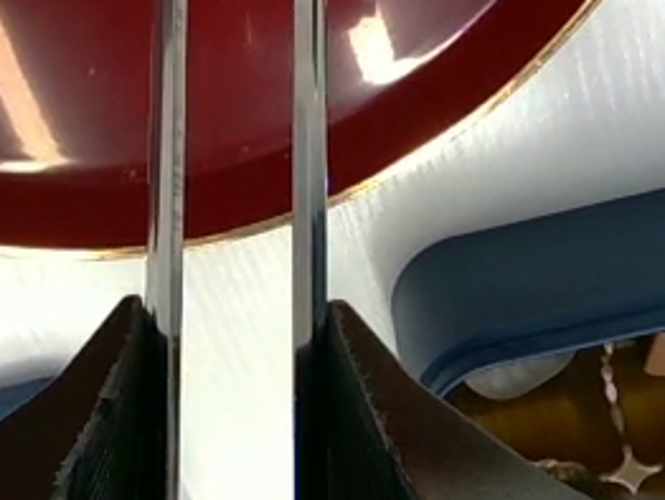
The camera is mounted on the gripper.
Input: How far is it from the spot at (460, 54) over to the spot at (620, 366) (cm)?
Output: 8.8 centimetres
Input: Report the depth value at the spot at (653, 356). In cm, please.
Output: 25.5 centimetres
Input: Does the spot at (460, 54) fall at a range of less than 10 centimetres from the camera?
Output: no
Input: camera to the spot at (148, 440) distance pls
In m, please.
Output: 0.120 metres
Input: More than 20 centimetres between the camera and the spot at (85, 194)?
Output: yes
